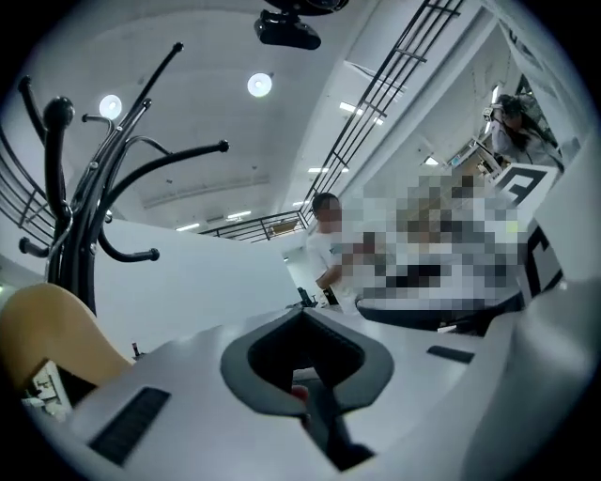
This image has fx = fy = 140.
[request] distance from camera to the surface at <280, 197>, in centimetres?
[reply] 680.6 cm
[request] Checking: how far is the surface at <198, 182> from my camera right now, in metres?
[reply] 4.466 m
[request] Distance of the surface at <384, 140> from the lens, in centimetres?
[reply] 222.1 cm
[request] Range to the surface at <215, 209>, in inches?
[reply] 232.4 in
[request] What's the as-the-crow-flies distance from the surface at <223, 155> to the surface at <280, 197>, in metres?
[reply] 3.258 m
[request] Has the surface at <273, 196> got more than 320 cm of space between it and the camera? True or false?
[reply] true
